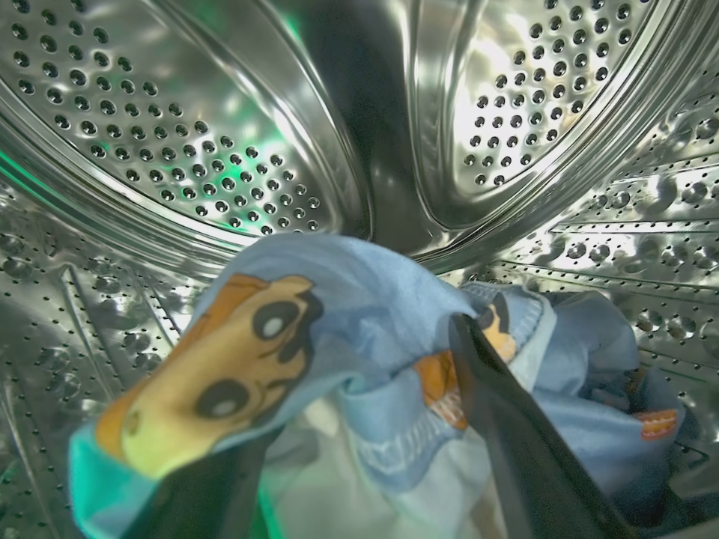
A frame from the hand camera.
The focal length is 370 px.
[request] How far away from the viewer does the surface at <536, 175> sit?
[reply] 0.312 m
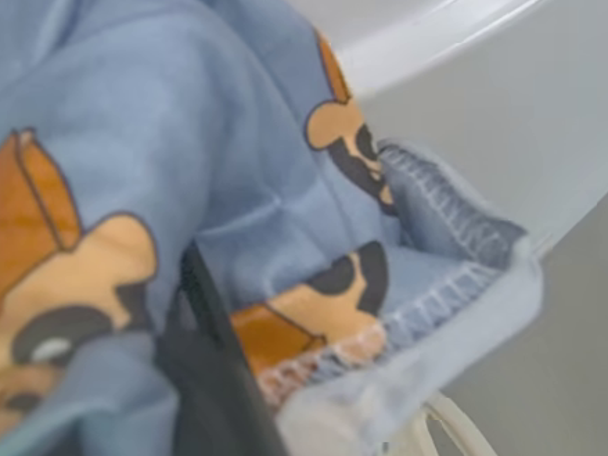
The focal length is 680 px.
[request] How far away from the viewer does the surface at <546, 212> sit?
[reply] 0.447 m
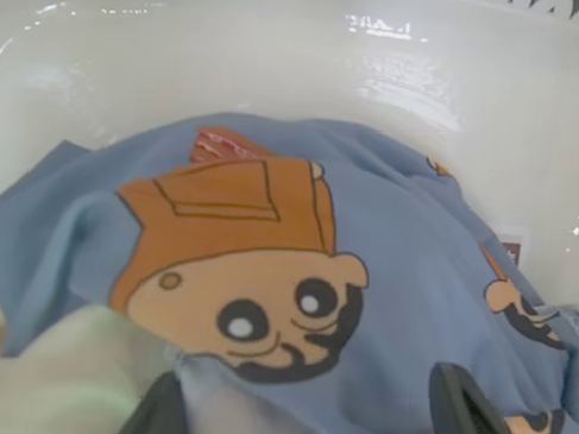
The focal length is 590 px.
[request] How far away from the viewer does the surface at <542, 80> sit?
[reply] 0.165 m
